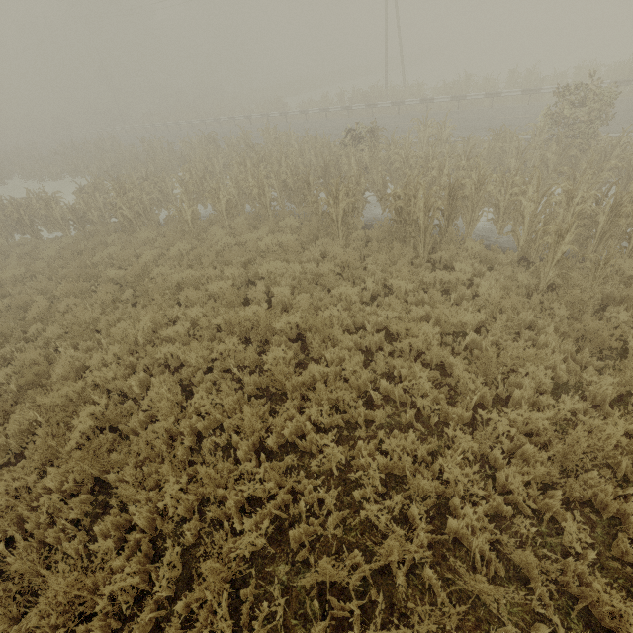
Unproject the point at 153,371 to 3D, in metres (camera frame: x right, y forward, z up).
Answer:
(-3.35, 6.51, -1.13)

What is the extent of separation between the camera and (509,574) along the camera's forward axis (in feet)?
11.5

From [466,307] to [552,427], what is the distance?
9.01ft

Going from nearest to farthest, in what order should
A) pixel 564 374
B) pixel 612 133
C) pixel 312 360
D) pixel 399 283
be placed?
1. pixel 564 374
2. pixel 312 360
3. pixel 399 283
4. pixel 612 133

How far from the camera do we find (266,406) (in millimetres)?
5383

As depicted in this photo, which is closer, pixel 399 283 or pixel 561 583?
pixel 561 583

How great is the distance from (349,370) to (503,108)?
71.5 feet

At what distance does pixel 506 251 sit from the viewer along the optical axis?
7.86 meters

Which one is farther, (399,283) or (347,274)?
(347,274)

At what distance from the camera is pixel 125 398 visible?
6258mm

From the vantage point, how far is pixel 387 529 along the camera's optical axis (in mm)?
3990

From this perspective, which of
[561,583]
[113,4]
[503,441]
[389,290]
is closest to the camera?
[561,583]

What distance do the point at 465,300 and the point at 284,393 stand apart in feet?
14.5

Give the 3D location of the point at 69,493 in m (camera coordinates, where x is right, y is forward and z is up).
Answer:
(-3.86, 4.95, -2.76)

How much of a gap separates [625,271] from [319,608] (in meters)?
8.01

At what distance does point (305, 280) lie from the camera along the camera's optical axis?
7.74 m

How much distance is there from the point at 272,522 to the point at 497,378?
3.94 metres

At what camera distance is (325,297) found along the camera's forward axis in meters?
7.12

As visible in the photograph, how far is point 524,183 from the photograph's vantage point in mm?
7945

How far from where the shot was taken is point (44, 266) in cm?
1093

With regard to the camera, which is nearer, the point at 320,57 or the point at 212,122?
the point at 212,122
